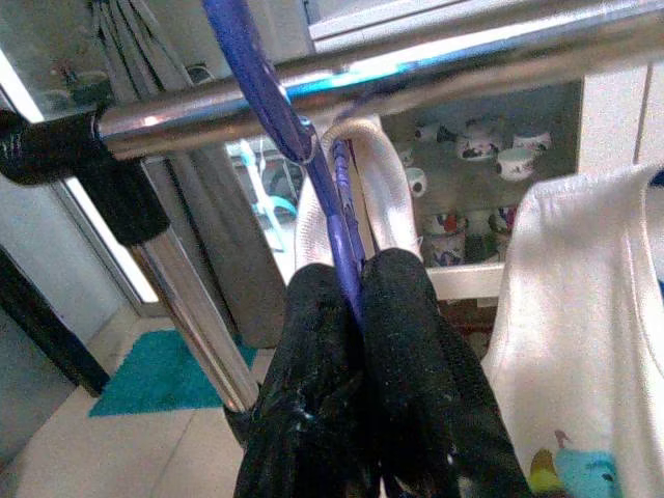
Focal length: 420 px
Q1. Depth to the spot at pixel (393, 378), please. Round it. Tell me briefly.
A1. The spot at pixel (393, 378) has a depth from the camera of 6cm.

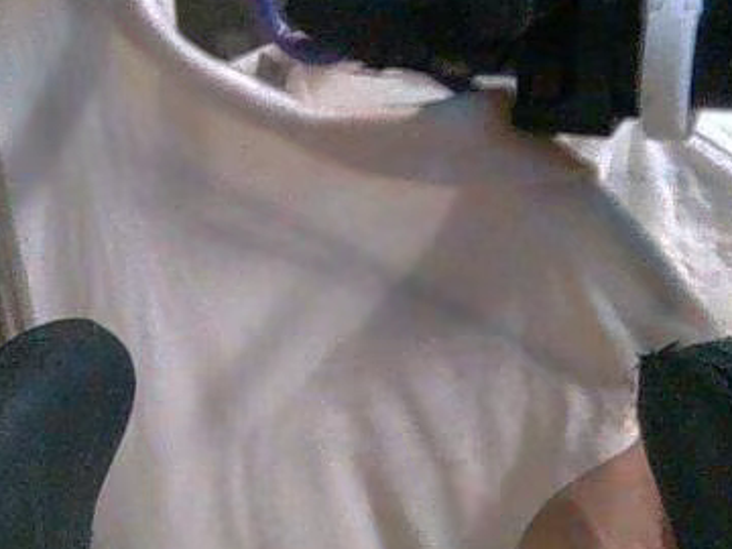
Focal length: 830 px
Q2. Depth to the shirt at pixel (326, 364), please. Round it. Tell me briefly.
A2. The shirt at pixel (326, 364) has a depth from the camera of 31cm.

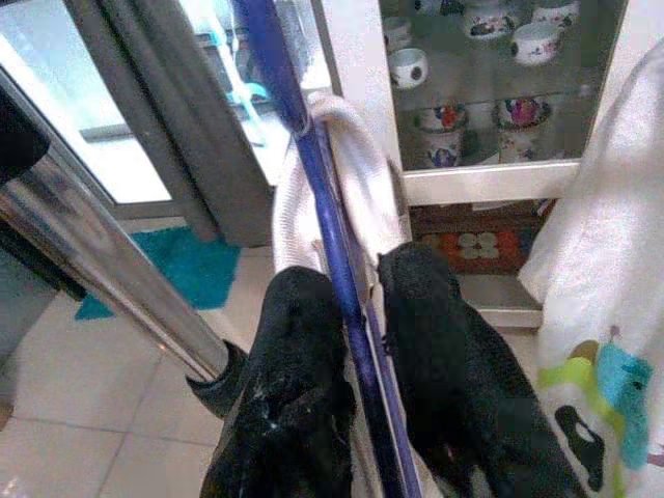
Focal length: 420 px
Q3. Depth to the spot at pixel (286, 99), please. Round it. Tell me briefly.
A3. The spot at pixel (286, 99) has a depth from the camera of 7cm.

